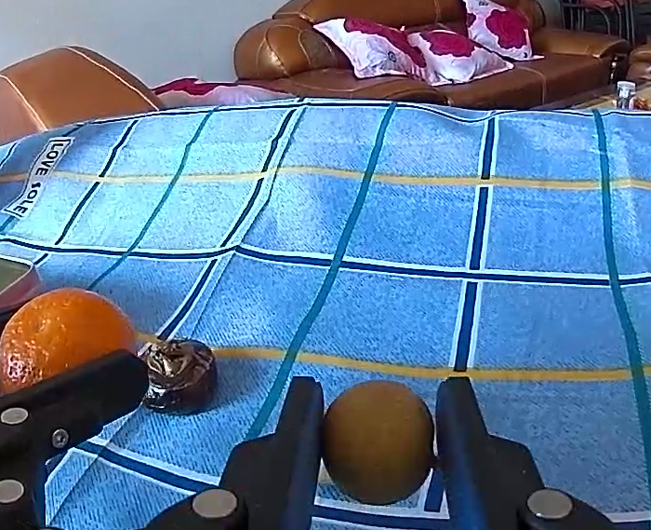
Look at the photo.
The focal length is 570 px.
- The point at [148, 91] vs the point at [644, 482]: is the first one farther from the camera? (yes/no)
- Yes
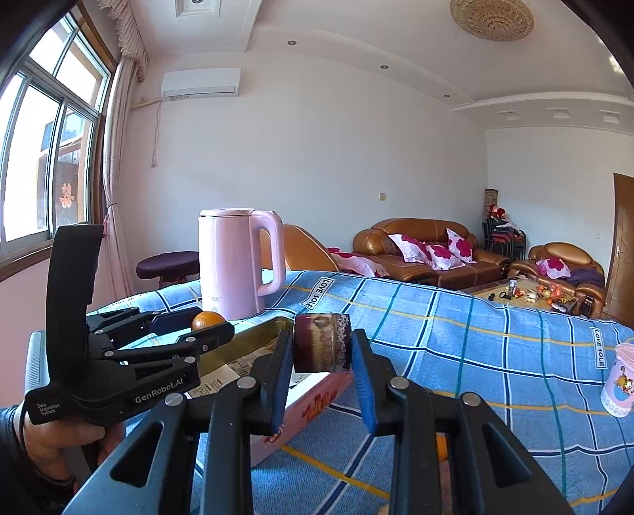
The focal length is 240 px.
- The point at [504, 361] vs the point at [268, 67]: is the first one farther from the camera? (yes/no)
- No
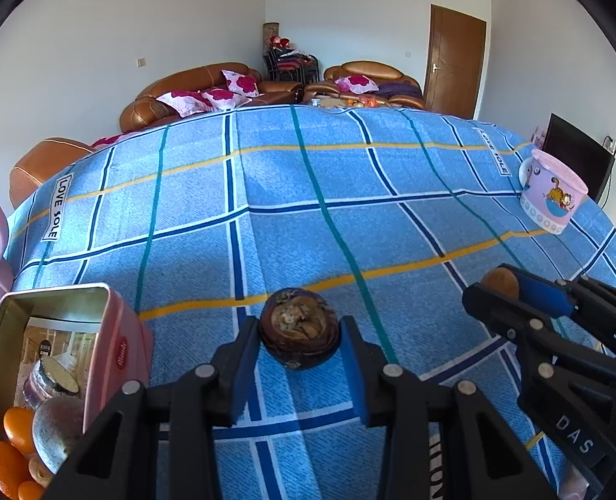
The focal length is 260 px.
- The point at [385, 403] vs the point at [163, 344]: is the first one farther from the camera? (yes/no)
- No
